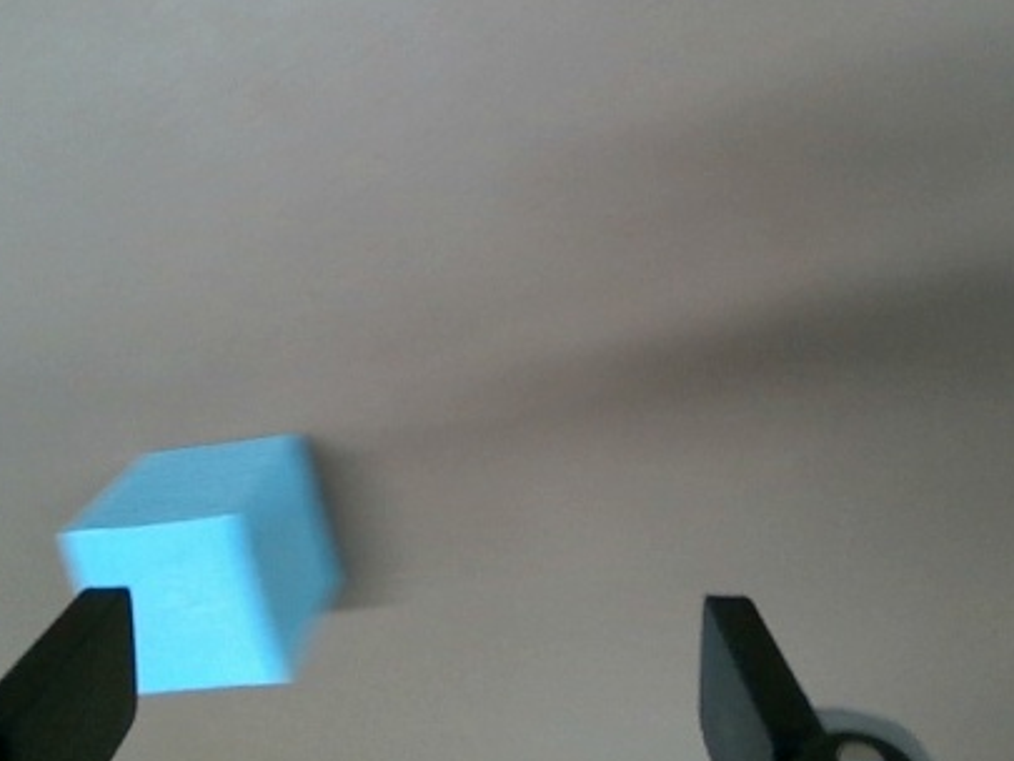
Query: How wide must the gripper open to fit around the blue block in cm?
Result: 8.4
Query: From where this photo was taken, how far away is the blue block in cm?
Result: 27.8
